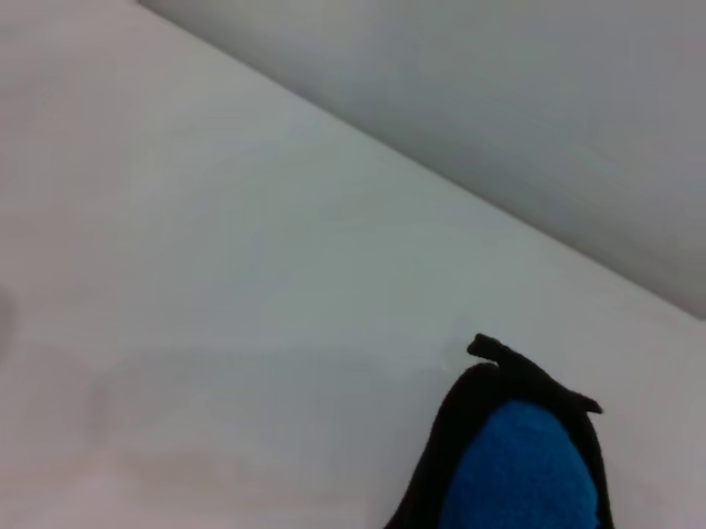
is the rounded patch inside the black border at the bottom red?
No, that patch is blue.
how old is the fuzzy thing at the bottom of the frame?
Can't tell its age from a photo.
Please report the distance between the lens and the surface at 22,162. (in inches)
12.3 in.
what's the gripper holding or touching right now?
Can't say for sure, since no clearly identifiable gripper fingers are in view and nothing is plainly being gripped.
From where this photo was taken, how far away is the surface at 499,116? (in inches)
About 12.2 in from the camera.
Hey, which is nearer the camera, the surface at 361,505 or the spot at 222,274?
The surface at 361,505, it seems.
